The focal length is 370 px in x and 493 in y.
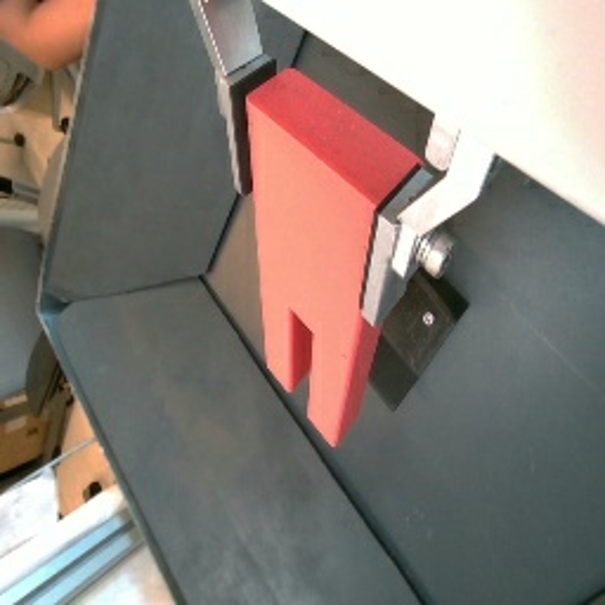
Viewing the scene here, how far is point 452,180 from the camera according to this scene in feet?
0.298

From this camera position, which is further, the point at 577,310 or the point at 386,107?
the point at 386,107

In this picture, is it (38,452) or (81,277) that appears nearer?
(81,277)

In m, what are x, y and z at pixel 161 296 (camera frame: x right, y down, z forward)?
(-0.201, -0.006, 0.552)

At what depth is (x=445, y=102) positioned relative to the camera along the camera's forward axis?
0.240 feet

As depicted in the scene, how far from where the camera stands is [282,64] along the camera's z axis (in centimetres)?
43.5

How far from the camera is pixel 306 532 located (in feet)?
1.437

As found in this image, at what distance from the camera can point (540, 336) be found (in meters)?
0.334

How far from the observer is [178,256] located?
53.5 centimetres

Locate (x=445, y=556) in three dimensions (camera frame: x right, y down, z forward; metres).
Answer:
(0.164, 0.210, 0.401)

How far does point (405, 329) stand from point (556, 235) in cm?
14.9

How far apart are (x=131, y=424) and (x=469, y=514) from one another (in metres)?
0.416

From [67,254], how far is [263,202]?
0.483 meters

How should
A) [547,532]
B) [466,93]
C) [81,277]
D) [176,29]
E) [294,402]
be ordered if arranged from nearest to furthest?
[466,93]
[547,532]
[176,29]
[294,402]
[81,277]

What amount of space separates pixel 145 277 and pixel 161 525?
0.855ft

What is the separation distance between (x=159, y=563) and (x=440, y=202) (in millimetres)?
472

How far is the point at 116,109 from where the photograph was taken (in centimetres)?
44.5

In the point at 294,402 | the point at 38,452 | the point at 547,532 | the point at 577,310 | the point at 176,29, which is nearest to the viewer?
the point at 577,310

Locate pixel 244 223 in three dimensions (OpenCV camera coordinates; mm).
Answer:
(-70, -81, 507)

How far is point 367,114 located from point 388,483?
12.40 inches

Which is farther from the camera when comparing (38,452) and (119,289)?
(38,452)

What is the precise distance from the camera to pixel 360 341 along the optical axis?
0.507 ft

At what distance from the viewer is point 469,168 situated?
3.37 inches
